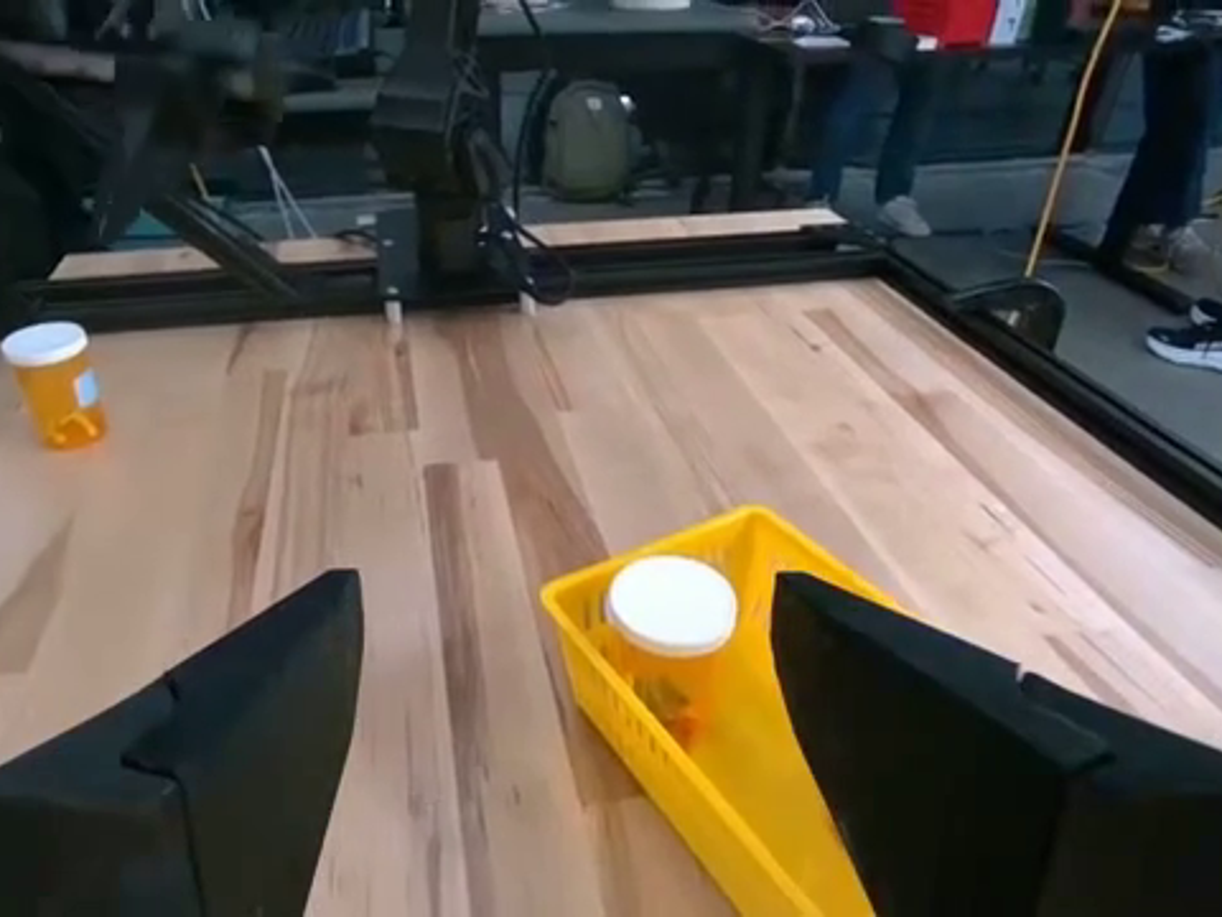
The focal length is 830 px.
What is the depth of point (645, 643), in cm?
28.5
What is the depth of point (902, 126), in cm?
277.9
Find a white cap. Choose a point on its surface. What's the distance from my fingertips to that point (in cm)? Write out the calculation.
Where the fingertips would meet: pixel (580, 603), depth ≈ 10.9 cm
White cap: pixel (42, 345), depth ≈ 48.5 cm
Ahead = object depth − fingertip depth = 48.5 − 10.9 = 37.6 cm
Right of the fingertips ≈ -28.1 cm
Down from the fingertips ≈ -8.8 cm
Total distance = √(ahead² + right² + down²) = √(37.6² + (-28.1)² + (-8.8)²) = 47.8 cm
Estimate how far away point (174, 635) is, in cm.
37.6
